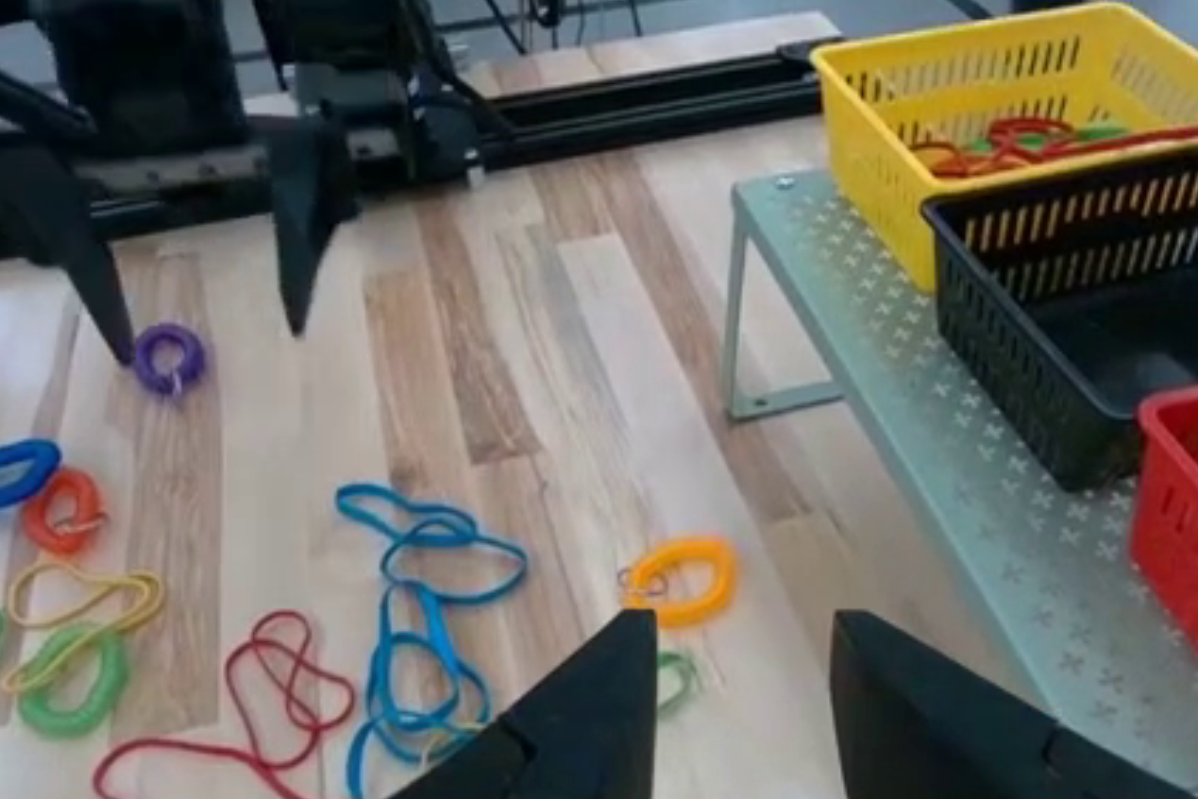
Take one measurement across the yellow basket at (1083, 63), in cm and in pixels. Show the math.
True span ≈ 15.4 cm
Edge pixels: (838, 186), (1171, 36)
Span in pixels = √((1171 - 838)² + (186 - 36)²) = 365 px
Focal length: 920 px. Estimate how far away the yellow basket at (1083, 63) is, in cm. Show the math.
Distance from the camera = focal length × true span / span in pixels = 920 × 15.4 / 365 = 38.8 cm
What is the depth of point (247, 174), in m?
0.365
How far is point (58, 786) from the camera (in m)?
0.384
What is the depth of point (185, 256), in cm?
63.0
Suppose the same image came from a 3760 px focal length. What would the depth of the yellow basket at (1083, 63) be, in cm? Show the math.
Distance from the camera = focal length × true span / span in pixels = 3760 × 15.4 / 365 = 158.6 cm
